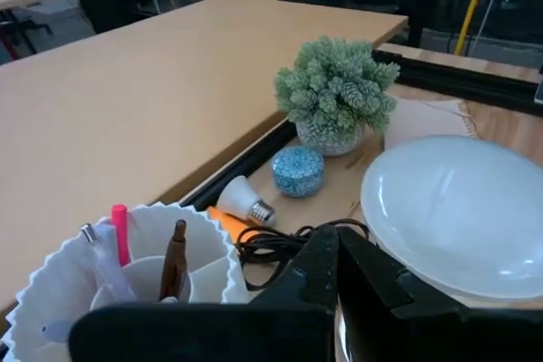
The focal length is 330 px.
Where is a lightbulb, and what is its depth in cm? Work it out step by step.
Position in the image: (240, 202)
Endpoints: (223, 190), (272, 208)
Span in the image = sqrt((272 - 223)^2 + (208 - 190)^2) = 52 px
Real span: about 5.5 cm
Depth = focal length * real span / span in the image = 330 * 5.5 / 52 = 34.9 cm
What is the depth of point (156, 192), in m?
0.412
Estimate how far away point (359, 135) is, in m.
0.393
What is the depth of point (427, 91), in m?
0.564
